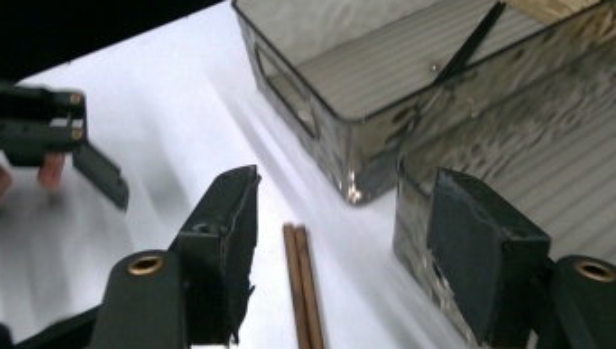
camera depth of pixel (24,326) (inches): 8.9
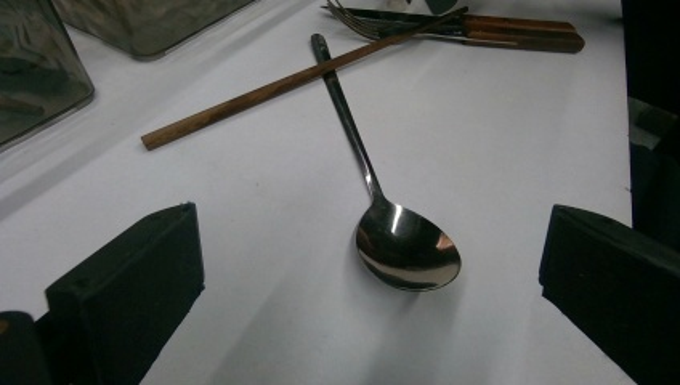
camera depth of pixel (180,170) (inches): 6.0
